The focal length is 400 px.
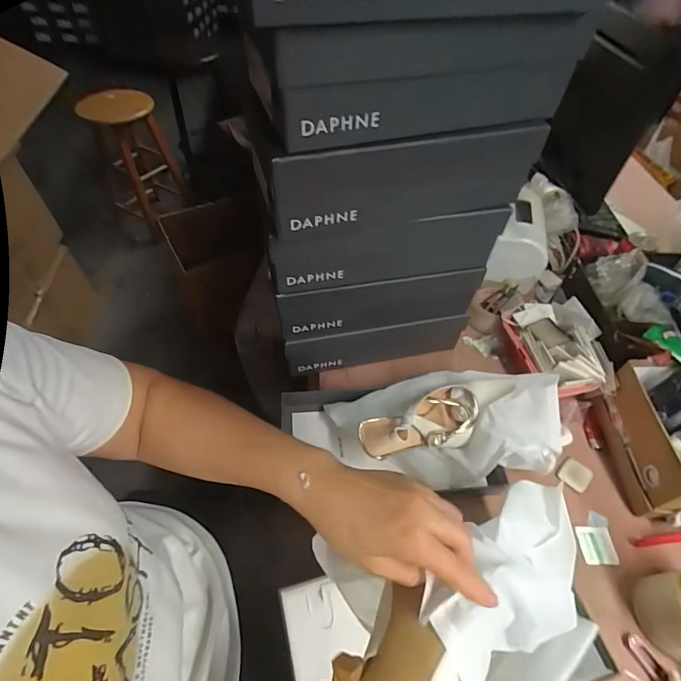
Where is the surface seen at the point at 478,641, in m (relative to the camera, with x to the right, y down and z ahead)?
(0.098, 0.214, 0.287)

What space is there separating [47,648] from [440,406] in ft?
1.61

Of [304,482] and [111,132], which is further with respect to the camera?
[111,132]

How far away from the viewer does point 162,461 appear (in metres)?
0.37

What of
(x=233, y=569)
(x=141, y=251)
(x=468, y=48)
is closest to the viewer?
(x=468, y=48)

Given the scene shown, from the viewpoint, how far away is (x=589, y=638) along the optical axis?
0.39 metres

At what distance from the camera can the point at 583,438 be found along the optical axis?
61.5 cm

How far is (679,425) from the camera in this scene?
22.50 inches

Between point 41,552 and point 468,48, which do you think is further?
point 468,48

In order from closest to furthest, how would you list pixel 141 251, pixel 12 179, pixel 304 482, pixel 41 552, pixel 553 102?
pixel 41 552 → pixel 304 482 → pixel 553 102 → pixel 12 179 → pixel 141 251

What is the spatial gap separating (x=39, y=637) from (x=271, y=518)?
0.30 metres

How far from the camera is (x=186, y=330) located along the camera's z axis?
166.0 centimetres

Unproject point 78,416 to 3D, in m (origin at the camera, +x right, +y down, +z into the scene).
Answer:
(-0.193, 0.056, 0.298)

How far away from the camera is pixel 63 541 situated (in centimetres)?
23.2

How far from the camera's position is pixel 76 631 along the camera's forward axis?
0.728 ft

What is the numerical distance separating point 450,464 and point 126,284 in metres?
1.53

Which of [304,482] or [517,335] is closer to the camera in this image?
[304,482]

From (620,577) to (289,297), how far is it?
0.55 meters

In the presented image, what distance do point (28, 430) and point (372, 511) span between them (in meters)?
0.23

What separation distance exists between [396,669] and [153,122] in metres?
1.86

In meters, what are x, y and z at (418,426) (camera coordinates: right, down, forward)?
(0.106, 0.116, 0.545)

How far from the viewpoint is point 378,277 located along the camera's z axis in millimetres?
537

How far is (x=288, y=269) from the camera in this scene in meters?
0.49
